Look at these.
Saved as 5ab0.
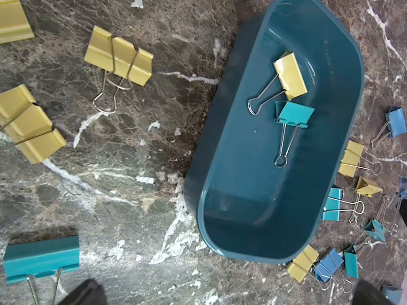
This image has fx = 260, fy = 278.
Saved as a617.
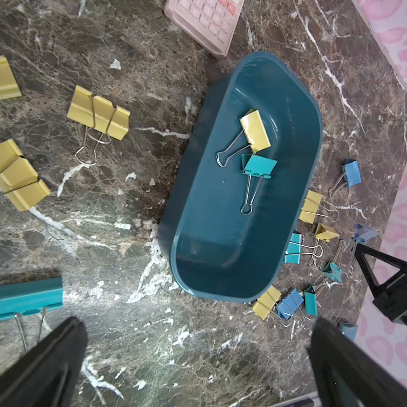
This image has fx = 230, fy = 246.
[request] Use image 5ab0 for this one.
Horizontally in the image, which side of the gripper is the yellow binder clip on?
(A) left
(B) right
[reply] A
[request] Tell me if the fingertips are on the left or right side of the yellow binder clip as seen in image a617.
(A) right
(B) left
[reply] A
